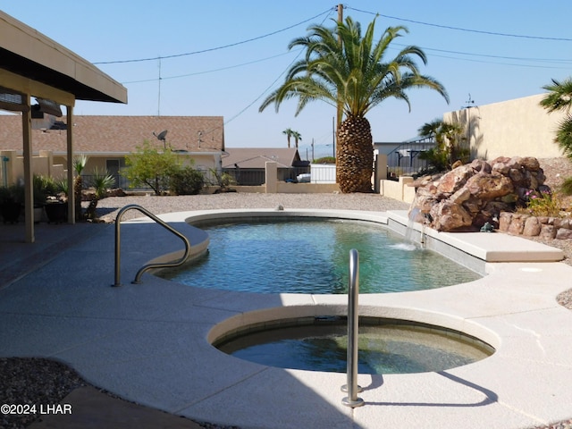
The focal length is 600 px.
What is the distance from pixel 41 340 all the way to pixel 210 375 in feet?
6.48

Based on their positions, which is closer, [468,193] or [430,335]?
[430,335]

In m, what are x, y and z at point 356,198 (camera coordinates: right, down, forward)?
(2.92, -0.65, 24.83)

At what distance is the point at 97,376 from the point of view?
4949 millimetres

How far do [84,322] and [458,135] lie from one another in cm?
2281

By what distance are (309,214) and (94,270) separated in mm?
10557

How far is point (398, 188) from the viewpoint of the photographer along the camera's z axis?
24344 millimetres

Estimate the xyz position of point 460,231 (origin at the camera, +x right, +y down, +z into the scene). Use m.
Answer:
(3.93, 0.37, 13.41)

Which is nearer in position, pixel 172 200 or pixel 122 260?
pixel 122 260

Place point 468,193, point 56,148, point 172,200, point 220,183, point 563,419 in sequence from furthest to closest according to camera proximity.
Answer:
point 56,148 → point 220,183 → point 172,200 → point 468,193 → point 563,419

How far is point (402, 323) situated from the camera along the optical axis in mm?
7242

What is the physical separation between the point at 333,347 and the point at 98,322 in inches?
102

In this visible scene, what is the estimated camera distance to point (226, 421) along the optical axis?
4188mm

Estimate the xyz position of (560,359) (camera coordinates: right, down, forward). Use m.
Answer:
(2.54, 1.34, 5.50)

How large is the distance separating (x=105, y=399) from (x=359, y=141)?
77.8 ft

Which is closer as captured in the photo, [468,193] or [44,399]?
[44,399]

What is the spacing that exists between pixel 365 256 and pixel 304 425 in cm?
825

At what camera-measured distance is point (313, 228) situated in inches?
671

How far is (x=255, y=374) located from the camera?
507 cm

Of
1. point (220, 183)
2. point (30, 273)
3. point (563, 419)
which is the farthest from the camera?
point (220, 183)

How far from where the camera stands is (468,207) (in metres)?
13.6

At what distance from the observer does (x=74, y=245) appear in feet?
38.6

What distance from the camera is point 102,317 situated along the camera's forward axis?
22.0 feet
